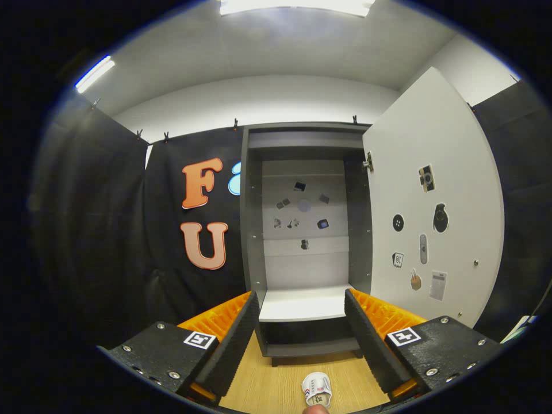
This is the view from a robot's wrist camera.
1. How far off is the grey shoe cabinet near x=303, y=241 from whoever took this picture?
~0.719 metres
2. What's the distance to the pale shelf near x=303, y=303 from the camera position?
~0.524 metres
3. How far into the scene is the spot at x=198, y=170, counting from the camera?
~1.035 metres
